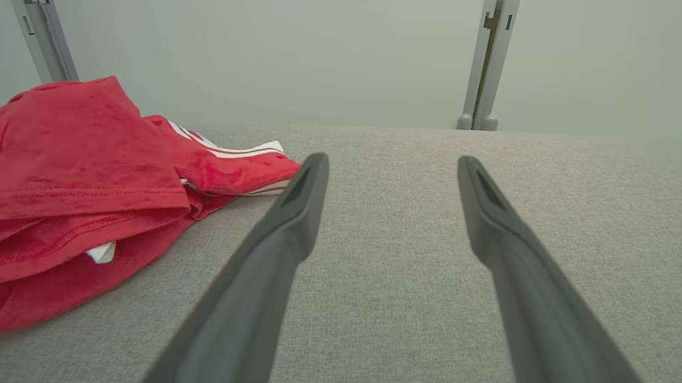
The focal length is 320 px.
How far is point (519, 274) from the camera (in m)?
0.068
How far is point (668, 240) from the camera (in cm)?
30.6
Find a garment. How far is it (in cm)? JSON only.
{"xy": [85, 176], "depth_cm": 20.5}
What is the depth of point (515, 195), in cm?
34.7
